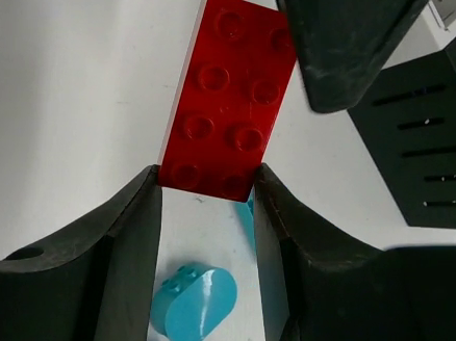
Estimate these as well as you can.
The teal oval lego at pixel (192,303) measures 6 centimetres across.
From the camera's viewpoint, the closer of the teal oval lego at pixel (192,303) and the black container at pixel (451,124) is the teal oval lego.
